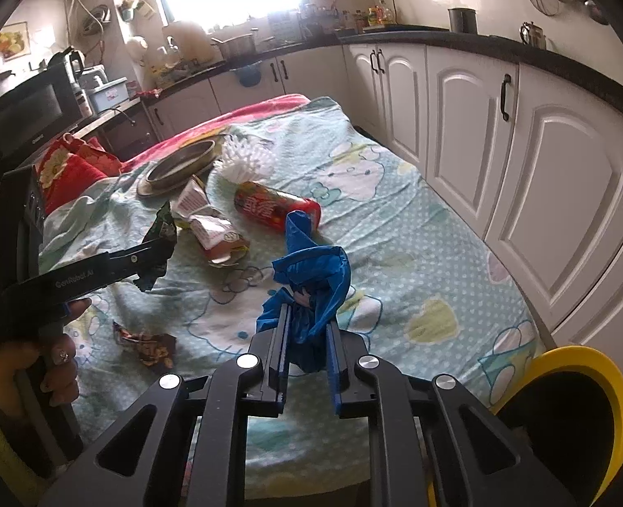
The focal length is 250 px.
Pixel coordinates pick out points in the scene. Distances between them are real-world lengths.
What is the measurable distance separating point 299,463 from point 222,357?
0.085 meters

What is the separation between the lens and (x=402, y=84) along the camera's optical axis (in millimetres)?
842

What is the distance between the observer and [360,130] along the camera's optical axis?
1528mm

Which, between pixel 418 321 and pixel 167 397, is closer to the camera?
pixel 167 397

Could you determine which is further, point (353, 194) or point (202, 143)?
point (202, 143)

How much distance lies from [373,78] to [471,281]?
129.8cm

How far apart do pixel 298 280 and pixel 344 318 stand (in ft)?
0.163

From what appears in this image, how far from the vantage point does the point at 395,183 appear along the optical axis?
23.9 centimetres

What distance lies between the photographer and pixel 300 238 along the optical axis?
141mm

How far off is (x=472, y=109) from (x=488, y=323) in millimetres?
722

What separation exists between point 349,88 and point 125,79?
4.647 ft

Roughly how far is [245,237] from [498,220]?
0.753 metres

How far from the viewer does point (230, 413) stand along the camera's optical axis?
0.053 meters

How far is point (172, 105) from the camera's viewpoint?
1189 mm

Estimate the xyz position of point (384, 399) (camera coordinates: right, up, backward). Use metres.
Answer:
(0.021, -0.042, -0.061)

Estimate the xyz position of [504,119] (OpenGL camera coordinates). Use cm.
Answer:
(50.1, 34.1, -44.0)

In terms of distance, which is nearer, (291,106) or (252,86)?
(291,106)

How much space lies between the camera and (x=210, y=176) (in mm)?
327

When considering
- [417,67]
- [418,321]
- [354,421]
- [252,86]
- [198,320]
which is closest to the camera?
[354,421]

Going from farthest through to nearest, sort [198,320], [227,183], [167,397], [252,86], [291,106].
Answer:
[252,86] > [291,106] > [227,183] > [198,320] > [167,397]

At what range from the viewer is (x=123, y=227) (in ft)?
1.009

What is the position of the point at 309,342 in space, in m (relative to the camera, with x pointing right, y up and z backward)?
(-0.001, -0.042, -0.114)

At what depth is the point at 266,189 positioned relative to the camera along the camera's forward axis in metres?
0.228
